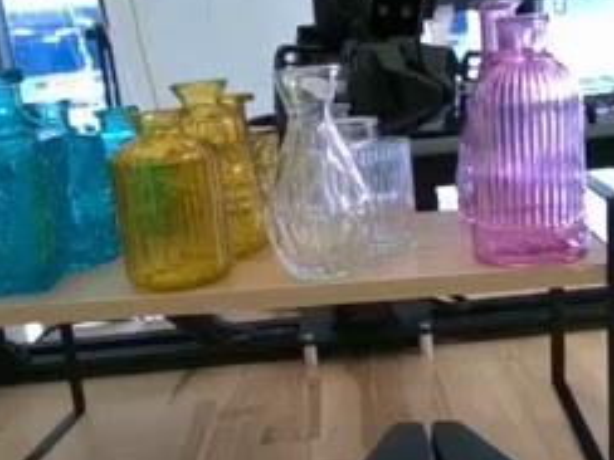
Input: Give the depth of the spot at pixel (134, 242) relative to the camera. Measure in centimeters. Return JSON.
Output: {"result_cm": 46.6}
Input: Give the depth of the spot at pixel (81, 456) relative to the camera. Measure in centimeters. Return JSON.
Output: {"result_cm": 60.4}
Input: Give the depth of the spot at pixel (499, 49) relative to the camera. Measure in centimeters. Return JSON.
Output: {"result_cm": 44.3}
Input: Give the depth of the spot at pixel (597, 343) relative to the camera. Measure in centimeters. Return JSON.
Output: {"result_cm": 72.3}
